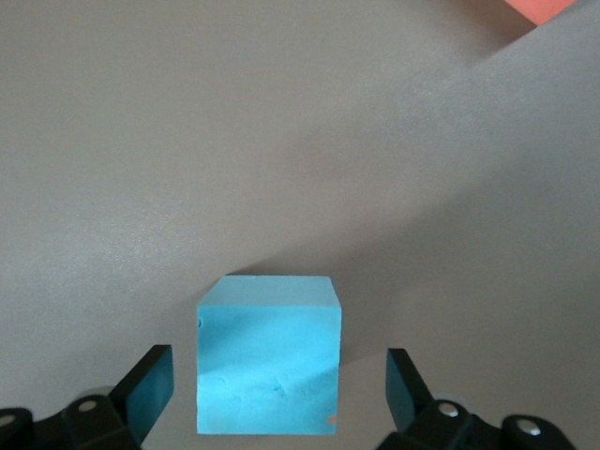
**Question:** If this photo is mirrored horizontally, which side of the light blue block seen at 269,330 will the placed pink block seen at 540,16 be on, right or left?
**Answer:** left

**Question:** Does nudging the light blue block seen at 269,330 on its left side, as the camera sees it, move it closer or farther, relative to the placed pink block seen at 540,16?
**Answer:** closer

